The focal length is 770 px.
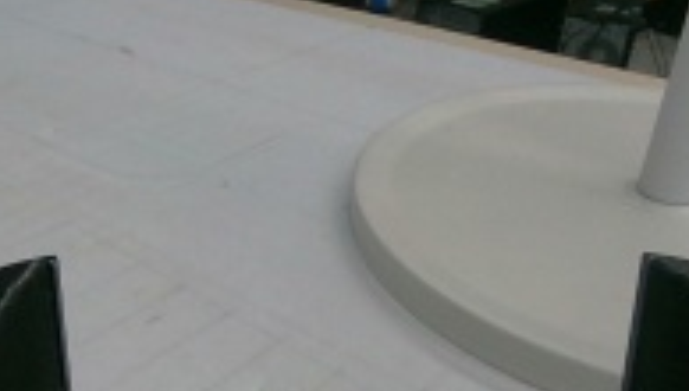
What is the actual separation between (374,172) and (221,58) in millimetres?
178

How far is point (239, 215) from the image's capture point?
264mm

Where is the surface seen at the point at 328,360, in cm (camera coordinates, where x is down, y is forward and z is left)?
(4.2, 19.6, 0.4)

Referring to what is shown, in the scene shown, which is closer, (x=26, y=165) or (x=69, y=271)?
(x=69, y=271)

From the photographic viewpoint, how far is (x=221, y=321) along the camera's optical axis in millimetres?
208

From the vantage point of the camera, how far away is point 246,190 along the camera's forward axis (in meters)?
0.280

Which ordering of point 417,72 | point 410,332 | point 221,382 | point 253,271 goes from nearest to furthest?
point 221,382, point 410,332, point 253,271, point 417,72

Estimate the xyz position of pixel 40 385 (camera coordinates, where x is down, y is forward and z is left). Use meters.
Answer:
(0.023, 0.089, 0.037)

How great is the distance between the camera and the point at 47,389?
0.091 meters

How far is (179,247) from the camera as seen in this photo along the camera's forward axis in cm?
24.3

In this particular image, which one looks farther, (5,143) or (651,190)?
(5,143)

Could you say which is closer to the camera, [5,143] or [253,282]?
[253,282]

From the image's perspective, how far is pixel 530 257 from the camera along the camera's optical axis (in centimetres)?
21.9

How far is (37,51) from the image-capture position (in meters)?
0.421

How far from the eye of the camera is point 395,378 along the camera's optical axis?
0.191m

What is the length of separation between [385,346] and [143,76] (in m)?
0.239

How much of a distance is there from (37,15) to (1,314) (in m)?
0.459

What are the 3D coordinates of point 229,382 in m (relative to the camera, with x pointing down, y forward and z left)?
(0.046, 0.187, 0.029)

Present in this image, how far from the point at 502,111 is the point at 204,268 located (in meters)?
0.147

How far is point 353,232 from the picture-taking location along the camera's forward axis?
10.04 inches

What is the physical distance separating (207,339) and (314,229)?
6.7cm

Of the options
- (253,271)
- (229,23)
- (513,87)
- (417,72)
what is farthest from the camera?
(229,23)

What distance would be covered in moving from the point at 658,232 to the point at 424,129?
99 millimetres
